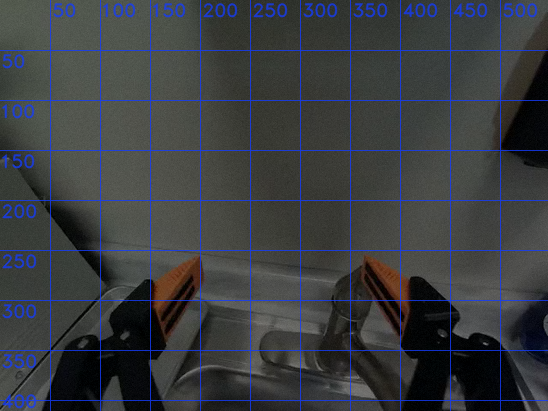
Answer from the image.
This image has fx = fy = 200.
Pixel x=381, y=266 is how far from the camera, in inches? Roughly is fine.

Pixel x=381, y=266 is at a depth of 6 inches.

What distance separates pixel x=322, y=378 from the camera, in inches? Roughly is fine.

The z-distance from the camera to pixel x=322, y=378 is 12 inches.

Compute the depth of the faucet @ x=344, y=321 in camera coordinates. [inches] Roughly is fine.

The faucet @ x=344, y=321 lies at roughly 10 inches from the camera.

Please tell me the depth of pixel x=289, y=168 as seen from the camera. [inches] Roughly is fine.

The image puts pixel x=289, y=168 at a depth of 11 inches.

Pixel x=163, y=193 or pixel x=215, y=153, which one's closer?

Looking at pixel x=215, y=153 and pixel x=163, y=193, what sits nearer the lens is pixel x=215, y=153.

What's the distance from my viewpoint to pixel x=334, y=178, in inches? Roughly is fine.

Pixel x=334, y=178 sits 10 inches from the camera.

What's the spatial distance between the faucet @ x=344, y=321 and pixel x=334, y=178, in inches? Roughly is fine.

The faucet @ x=344, y=321 and pixel x=334, y=178 sit about 7 inches from each other.

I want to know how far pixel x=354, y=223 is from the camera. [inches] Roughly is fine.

In camera coordinates, pixel x=354, y=223 has a depth of 12 inches.

